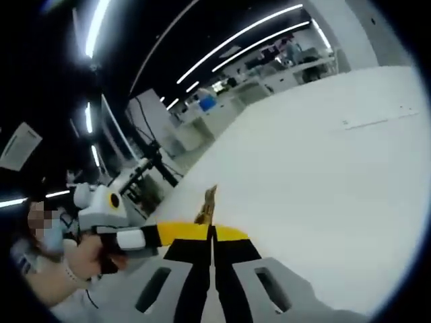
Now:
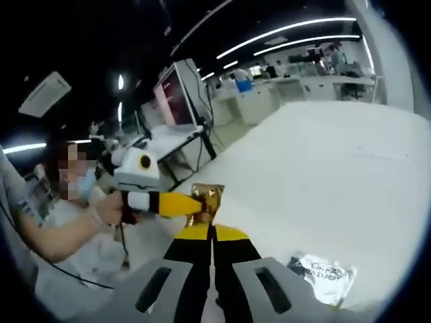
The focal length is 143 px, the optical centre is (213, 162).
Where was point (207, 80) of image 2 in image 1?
[173, 108]
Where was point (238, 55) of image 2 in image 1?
[198, 75]
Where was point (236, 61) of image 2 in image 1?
[197, 82]
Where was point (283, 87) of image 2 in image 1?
[245, 94]
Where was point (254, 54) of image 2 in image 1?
[212, 71]
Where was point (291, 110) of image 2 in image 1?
[252, 111]
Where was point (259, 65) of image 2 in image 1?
[220, 80]
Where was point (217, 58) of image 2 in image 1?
[177, 83]
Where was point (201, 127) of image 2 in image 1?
[145, 159]
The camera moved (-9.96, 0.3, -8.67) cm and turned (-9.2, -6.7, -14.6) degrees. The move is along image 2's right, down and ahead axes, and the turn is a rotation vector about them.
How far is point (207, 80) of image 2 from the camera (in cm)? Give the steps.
Same point in image 1: (173, 108)
Lens distortion: too large to triangulate
Depth by eye ≈ 449.1 cm
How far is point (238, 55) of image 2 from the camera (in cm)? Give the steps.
Same point in image 1: (198, 75)
Lens distortion: too large to triangulate
Depth by eye ≈ 392.9 cm
